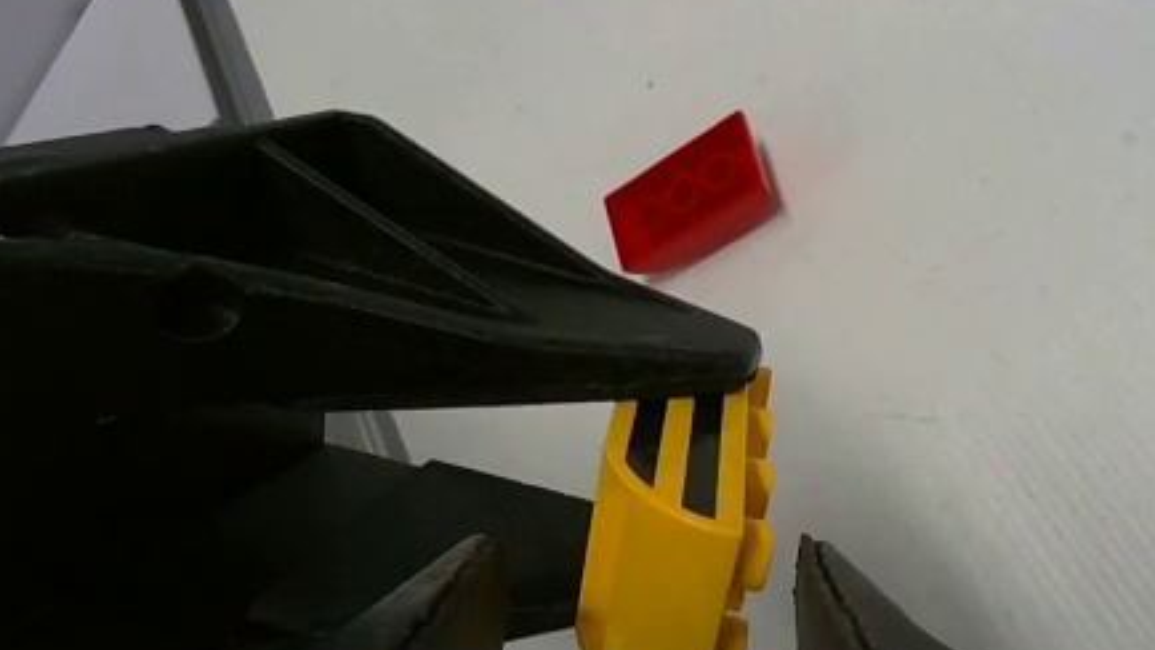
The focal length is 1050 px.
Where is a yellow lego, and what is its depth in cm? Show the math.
Pixel: (682, 539)
Endpoints: (593, 526), (772, 553)
Size in pixels = sqrt((772 - 593)^2 + (553 - 526)^2) = 181 px
Physical size ≈ 2.4 cm
Depth = focal length * physical size / size in pixels = 1050 * 2.4 / 181 = 13.9 cm
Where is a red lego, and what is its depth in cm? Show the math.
Pixel: (687, 206)
Endpoints: (663, 161), (718, 246)
Size in pixels = sqrt((718 - 663)^2 + (246 - 161)^2) = 101 px
Physical size ≈ 3.6 cm
Depth = focal length * physical size / size in pixels = 1050 * 3.6 / 101 = 37.4 cm
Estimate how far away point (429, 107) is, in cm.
48.9
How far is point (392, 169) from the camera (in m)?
0.167
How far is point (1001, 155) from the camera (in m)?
0.326
